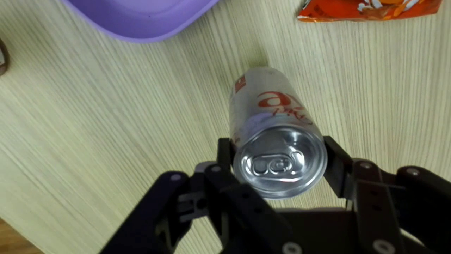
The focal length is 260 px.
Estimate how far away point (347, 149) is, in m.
0.316
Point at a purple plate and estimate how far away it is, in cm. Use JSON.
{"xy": [141, 21], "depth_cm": 23.2}
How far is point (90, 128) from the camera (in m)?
0.299
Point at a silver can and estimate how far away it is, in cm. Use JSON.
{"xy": [280, 155], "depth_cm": 14.5}
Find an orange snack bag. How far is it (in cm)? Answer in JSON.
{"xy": [320, 11], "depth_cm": 21.3}
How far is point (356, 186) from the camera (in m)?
0.097
